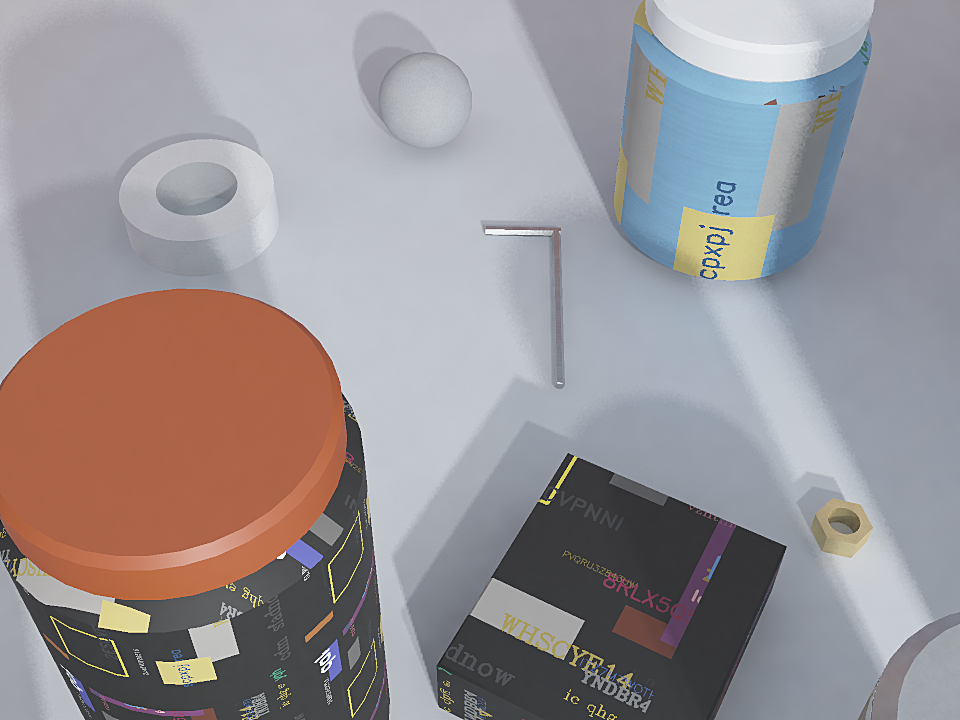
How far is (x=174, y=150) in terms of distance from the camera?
51.6 cm

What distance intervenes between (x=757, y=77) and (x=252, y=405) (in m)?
0.232

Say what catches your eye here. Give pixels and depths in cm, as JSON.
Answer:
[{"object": "box", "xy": [610, 609], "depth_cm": 36.9}]

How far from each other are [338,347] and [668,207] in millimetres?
133

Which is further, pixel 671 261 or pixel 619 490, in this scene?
pixel 671 261

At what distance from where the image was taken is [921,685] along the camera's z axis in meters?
0.251

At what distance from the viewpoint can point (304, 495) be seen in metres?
0.253

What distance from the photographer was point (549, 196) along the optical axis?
0.527 meters

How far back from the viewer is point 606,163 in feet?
1.776

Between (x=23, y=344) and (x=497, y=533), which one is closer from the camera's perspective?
(x=497, y=533)

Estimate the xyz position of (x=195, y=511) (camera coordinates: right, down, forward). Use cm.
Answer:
(-5.6, 3.0, 24.9)

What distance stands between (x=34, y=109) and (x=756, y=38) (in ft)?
1.063

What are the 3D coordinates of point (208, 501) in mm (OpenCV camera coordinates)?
(-54, 28, 250)

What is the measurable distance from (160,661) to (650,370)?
24.7cm

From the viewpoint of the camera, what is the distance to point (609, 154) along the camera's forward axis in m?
0.545

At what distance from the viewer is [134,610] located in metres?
0.253

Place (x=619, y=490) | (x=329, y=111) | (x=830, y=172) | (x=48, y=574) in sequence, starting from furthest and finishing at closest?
(x=329, y=111) > (x=830, y=172) > (x=619, y=490) > (x=48, y=574)

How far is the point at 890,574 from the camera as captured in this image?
1.342ft
